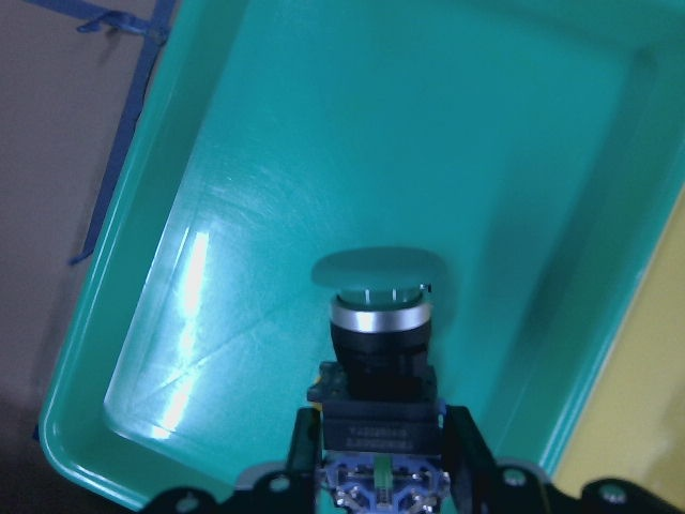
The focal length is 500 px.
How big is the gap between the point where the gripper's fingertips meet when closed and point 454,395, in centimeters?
11.8

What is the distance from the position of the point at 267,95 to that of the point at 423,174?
92 mm

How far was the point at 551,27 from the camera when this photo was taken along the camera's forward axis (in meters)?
0.250

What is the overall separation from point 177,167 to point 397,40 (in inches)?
5.24

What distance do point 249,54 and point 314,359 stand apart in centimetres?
16.7

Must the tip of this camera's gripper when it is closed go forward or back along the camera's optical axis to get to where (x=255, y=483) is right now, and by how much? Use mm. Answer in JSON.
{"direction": "back", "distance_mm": 47}

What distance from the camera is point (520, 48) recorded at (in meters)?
0.253

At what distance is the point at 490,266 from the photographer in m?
0.261

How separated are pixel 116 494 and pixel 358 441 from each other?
0.183m

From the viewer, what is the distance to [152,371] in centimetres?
27.9

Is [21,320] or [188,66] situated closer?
[188,66]

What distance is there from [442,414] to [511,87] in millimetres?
180

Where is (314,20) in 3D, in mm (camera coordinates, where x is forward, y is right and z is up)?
(259, -16, 123)

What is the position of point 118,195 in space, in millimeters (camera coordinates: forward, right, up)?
(252, -115, 31)

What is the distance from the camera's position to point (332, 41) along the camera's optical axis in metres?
0.259

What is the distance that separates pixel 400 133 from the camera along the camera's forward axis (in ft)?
0.852

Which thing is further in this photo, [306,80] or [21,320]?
[21,320]

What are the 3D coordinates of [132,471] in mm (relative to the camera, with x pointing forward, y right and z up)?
(269, -115, -116)

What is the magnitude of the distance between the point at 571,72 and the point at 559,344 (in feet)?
0.452

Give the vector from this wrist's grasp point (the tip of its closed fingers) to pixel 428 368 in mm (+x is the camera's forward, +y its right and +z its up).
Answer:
(2, 15, 21)

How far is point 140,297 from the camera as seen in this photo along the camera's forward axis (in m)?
0.276

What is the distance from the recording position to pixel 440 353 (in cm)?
26.7

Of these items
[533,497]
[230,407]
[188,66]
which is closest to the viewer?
[533,497]

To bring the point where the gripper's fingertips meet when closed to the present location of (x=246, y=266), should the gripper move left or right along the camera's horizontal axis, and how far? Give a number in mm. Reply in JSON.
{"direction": "left", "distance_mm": 65}

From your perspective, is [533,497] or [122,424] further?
[122,424]

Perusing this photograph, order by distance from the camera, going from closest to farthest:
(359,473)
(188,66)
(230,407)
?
(359,473), (188,66), (230,407)

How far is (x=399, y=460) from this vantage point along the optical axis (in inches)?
5.60
